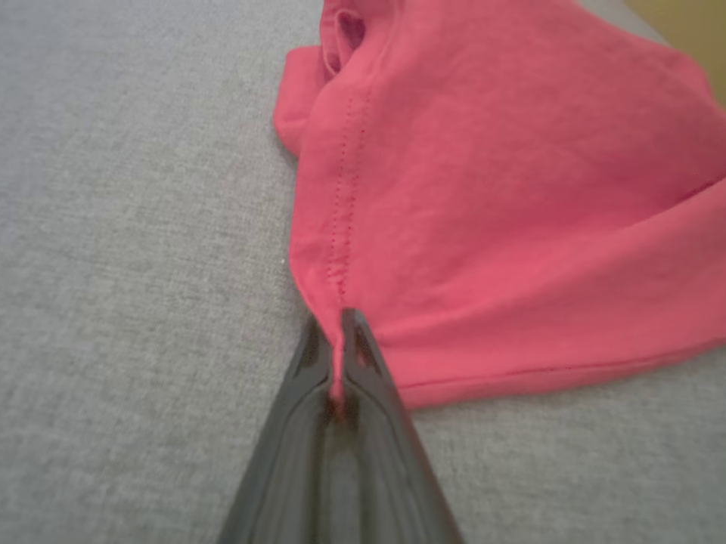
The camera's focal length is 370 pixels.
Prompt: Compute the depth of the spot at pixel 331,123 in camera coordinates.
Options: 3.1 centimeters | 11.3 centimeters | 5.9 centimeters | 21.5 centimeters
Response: 11.3 centimeters

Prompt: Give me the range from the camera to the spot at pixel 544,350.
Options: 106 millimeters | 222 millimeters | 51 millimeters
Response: 106 millimeters

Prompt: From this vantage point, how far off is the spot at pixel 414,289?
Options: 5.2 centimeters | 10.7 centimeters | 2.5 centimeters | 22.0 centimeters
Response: 10.7 centimeters

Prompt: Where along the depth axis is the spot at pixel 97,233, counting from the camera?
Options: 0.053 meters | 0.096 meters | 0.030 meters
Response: 0.096 meters

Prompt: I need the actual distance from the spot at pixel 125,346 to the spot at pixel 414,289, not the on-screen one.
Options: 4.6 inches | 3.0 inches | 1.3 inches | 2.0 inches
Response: 3.0 inches

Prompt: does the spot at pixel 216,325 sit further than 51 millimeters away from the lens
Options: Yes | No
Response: Yes

